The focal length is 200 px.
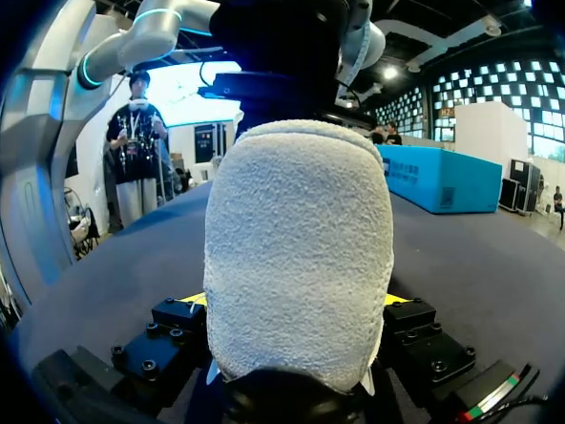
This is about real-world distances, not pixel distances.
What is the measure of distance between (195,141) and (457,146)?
665.5 cm

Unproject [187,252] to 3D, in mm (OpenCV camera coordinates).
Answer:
(-123, 51, 235)

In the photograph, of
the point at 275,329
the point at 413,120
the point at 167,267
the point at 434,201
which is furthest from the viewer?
the point at 413,120

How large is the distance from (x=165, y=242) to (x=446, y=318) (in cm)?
34.9

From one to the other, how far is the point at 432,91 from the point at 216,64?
623.1cm

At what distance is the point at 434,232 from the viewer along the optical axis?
0.854 ft

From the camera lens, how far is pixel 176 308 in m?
0.071

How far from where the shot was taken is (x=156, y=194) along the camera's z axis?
1496mm

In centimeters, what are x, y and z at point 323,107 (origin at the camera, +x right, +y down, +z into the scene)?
(2.6, -7.0, 12.0)

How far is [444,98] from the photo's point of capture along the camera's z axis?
12.095ft

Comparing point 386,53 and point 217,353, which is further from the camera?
point 386,53

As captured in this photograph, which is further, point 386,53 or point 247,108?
point 386,53

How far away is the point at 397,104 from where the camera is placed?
5368 millimetres

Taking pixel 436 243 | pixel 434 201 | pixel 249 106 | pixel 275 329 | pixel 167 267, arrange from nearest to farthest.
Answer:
pixel 275 329
pixel 249 106
pixel 167 267
pixel 436 243
pixel 434 201

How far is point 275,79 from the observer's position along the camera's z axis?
0.359 ft

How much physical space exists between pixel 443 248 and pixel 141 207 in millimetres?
1762

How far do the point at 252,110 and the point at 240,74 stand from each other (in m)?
0.029

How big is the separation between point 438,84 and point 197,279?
7.028 m

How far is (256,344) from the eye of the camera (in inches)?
1.83

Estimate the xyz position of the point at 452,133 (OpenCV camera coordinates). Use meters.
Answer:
(4.673, -2.246, 3.750)

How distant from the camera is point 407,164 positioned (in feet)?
1.442

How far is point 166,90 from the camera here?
4.746ft

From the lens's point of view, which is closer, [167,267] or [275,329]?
[275,329]
